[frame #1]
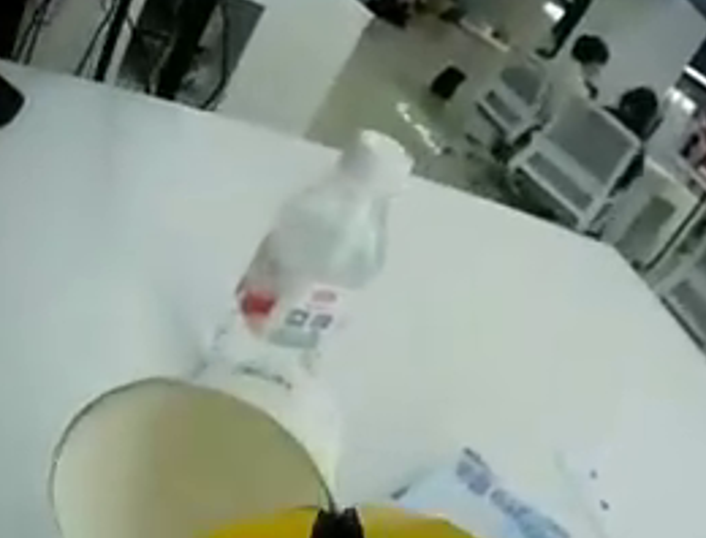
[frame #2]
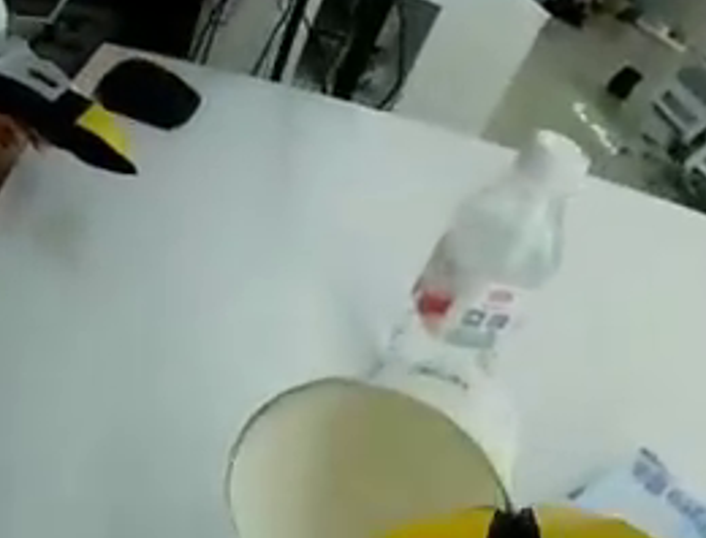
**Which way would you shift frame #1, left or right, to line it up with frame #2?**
right

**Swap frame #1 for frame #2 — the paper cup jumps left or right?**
right

